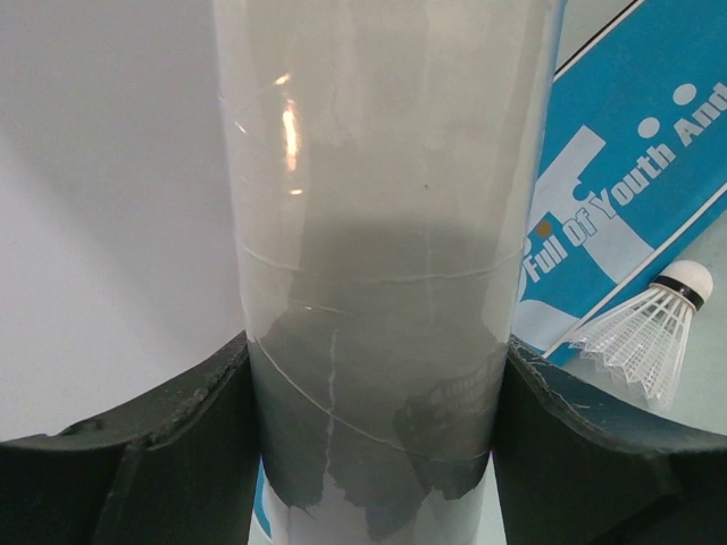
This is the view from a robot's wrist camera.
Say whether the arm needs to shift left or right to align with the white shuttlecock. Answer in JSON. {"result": "right"}
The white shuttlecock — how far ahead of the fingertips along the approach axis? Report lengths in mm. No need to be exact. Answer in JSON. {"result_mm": 52}
